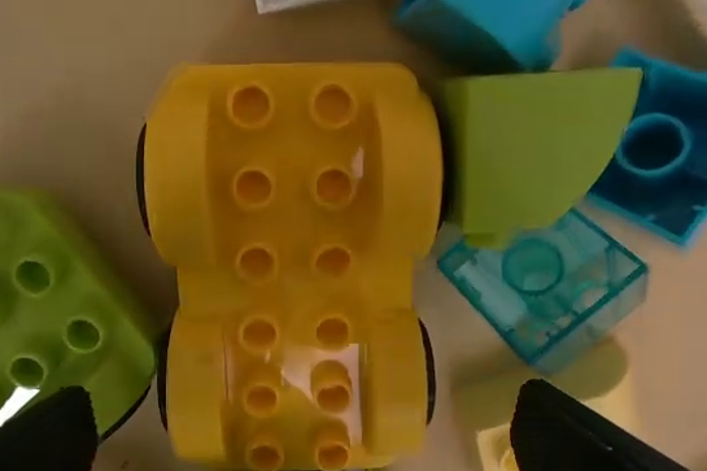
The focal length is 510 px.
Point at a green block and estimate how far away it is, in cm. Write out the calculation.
Pixel: (532, 138)
Edges: (537, 74), (547, 226)
Size in pixels = √((547 - 537)² + (226 - 74)²) = 152 px
Actual size ≈ 2.9 cm
Distance = focal length × actual size / size in pixels = 510 × 2.9 / 152 = 9.7 cm
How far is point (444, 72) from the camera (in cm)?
12.0
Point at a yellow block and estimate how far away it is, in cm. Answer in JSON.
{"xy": [293, 177], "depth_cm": 10.3}
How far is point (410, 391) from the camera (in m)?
0.111
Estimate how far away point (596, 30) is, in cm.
11.9
